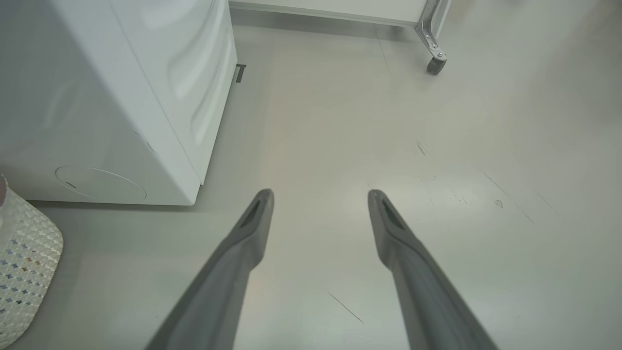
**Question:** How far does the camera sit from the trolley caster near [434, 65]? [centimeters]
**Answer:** The trolley caster near [434, 65] sits about 75.2 cm away.

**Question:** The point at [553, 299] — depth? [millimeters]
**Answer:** Close to 399 mm.

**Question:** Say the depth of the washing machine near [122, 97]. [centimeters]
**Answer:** Close to 22.5 cm.

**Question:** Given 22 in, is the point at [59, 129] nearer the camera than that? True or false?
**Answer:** True.

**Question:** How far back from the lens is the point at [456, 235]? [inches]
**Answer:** About 18.0 in.

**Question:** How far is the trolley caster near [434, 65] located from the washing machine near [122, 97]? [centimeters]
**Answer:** Roughly 84.8 cm in a straight line.

